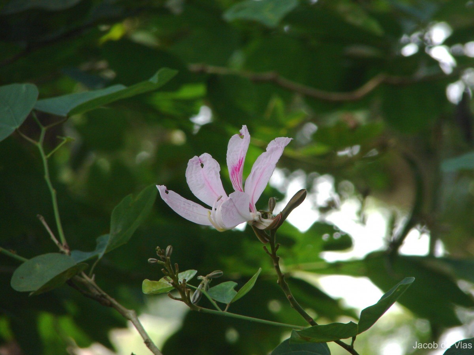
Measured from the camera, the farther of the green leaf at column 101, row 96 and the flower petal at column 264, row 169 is the green leaf.
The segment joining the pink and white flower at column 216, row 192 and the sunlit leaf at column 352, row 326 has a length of 11 cm.
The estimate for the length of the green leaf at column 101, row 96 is 10 cm.
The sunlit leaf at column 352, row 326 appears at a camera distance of 36 cm.
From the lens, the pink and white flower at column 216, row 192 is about 40 cm away.
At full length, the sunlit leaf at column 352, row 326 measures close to 7 cm.
